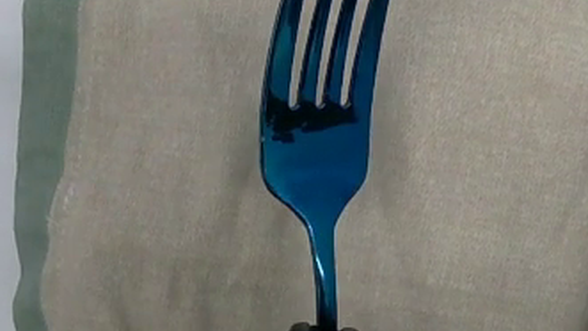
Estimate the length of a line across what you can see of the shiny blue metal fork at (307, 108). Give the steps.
True span ≈ 2.1 cm
Edges: (262, 101), (370, 119)
Apparent span = √((370 - 262)² + (119 - 101)²) = 109 px
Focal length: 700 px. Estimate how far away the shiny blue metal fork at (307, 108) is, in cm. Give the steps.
Distance from the camera = focal length × true span / apparent span = 700 × 2.1 / 109 = 13.5 cm
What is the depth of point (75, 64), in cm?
17.6
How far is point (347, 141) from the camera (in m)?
0.136
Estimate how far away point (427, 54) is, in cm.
16.1
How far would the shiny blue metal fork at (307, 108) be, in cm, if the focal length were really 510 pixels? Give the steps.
Distance from the camera = focal length × true span / apparent span = 510 × 2.1 / 109 = 9.8 cm
